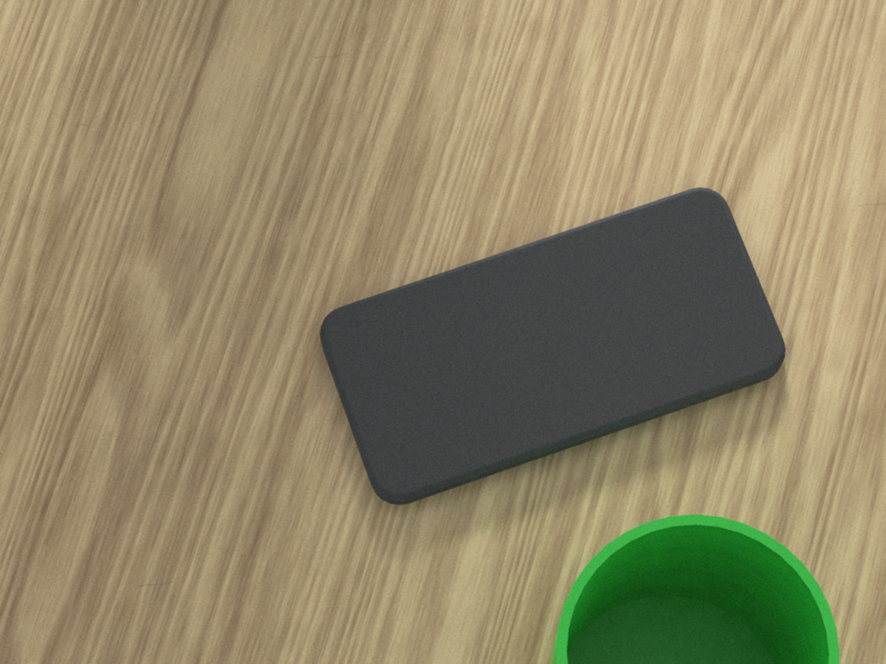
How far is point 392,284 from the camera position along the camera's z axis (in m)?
0.885

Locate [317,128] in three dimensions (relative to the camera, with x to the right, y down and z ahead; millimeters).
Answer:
(-42, -69, 902)

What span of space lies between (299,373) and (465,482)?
0.067m

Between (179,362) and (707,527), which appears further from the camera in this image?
(179,362)

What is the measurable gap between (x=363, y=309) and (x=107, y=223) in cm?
9.3

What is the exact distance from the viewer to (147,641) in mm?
850

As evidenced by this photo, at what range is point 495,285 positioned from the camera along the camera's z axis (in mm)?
876

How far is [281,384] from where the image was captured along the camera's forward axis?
0.875 metres

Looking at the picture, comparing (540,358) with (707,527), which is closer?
(707,527)

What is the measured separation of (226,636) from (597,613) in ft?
0.391

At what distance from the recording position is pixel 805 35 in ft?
2.990

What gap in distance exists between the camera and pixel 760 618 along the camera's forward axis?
0.824 meters

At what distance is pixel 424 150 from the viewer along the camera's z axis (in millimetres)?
899

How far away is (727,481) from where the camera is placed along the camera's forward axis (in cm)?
86.5

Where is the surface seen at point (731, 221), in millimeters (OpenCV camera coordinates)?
(96, -37, 883)

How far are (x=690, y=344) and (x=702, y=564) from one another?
0.311 ft

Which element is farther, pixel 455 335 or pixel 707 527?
pixel 455 335

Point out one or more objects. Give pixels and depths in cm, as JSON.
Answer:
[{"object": "phone", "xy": [551, 345], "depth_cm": 87.0}]
